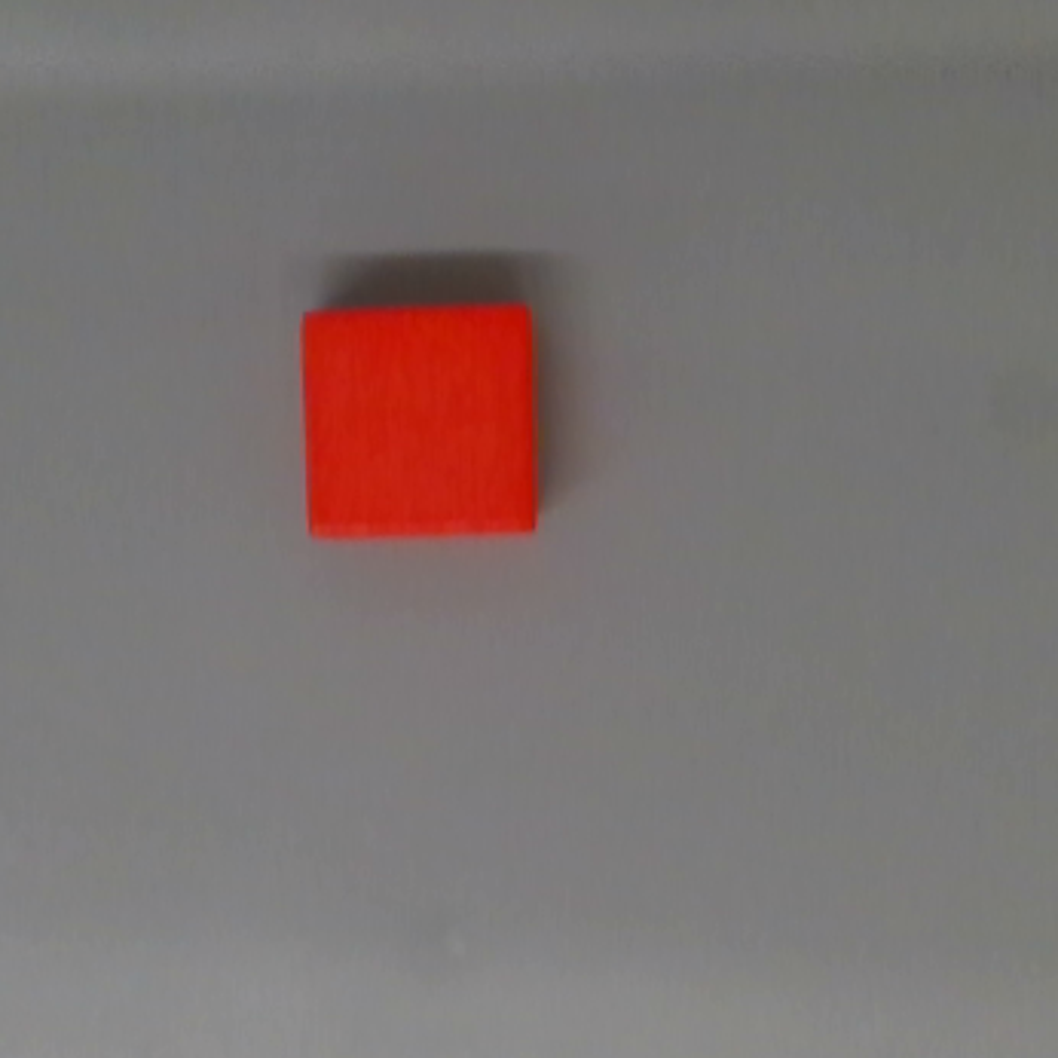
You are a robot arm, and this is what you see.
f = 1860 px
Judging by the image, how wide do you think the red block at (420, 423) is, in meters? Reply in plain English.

The breadth of the red block at (420, 423) is about 0.046 m.

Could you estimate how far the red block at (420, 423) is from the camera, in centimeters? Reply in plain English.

In this image, the depth of the red block at (420, 423) is roughly 36.3 cm.

